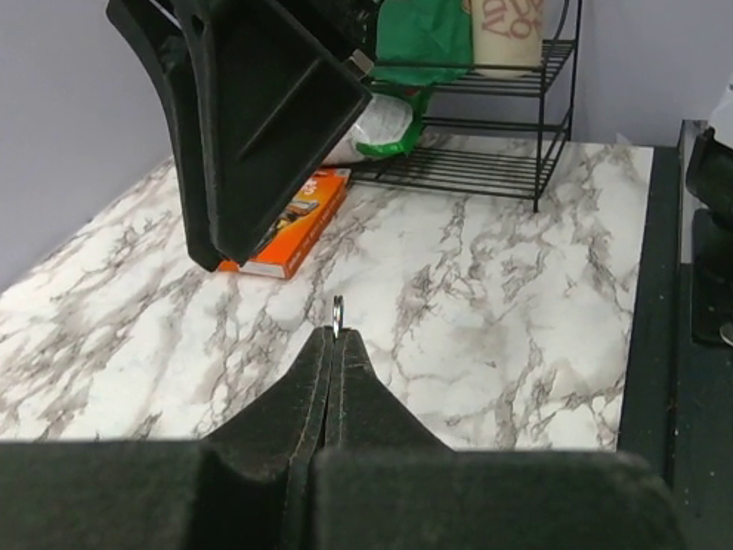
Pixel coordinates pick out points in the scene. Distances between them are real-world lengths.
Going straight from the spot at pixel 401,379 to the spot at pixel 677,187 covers 420 mm.
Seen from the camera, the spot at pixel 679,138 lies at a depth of 790 mm.
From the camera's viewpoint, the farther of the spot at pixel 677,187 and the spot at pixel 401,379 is the spot at pixel 677,187.
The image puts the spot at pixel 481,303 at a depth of 574 mm.
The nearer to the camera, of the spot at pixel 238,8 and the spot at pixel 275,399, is the spot at pixel 275,399.
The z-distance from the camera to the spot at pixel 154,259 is 716 mm.
